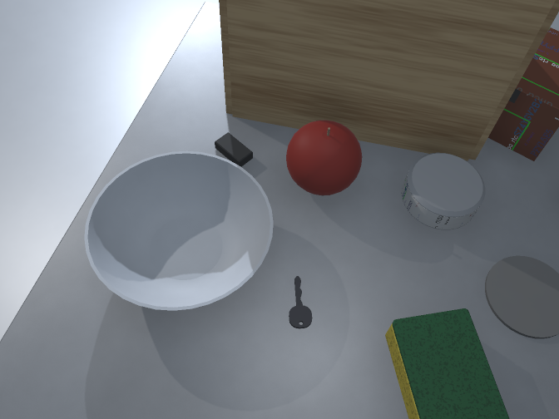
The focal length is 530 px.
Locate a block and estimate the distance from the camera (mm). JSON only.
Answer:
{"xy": [234, 150], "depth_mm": 605}

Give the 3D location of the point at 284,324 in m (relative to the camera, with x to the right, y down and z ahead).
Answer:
(0.005, 0.110, 0.509)

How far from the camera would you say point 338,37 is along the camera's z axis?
0.521 meters

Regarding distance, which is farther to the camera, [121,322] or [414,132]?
[414,132]

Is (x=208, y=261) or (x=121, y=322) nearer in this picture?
(x=121, y=322)

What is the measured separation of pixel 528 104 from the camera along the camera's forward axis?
22.89 inches

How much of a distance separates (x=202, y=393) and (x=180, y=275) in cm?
11.6

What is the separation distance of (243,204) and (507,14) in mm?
305

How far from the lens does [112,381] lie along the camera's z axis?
18.72 inches

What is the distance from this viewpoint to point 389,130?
613 mm

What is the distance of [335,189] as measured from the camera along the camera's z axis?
0.555 m

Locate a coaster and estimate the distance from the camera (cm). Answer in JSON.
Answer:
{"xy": [529, 297], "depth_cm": 53.0}

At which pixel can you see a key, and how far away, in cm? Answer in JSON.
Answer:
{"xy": [299, 309], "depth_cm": 51.4}

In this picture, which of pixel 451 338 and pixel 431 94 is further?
pixel 431 94

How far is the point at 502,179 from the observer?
614 mm

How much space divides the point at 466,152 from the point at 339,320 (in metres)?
0.258

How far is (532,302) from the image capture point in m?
0.527

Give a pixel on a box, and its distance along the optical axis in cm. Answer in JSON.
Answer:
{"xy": [545, 93], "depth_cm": 57.5}

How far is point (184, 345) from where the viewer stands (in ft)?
1.624

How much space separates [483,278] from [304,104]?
0.272m

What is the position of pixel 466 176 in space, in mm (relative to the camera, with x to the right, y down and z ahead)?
(202, -36, 570)
